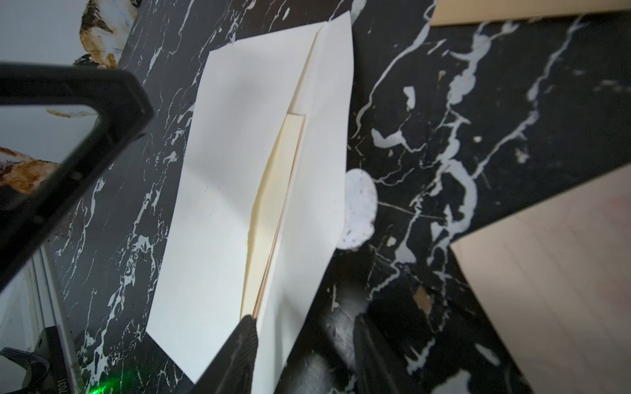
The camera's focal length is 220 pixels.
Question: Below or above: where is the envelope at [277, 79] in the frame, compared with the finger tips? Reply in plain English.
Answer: The envelope at [277, 79] appears above the finger tips in the frame.

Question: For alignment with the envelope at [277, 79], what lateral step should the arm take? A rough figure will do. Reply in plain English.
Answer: From here, 20 mm to the left.

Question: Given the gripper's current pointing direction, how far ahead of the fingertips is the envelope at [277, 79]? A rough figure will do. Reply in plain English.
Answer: Approx. 95 mm.

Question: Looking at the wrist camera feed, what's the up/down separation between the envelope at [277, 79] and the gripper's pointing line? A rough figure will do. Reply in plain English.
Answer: 89 mm up in the tool frame.

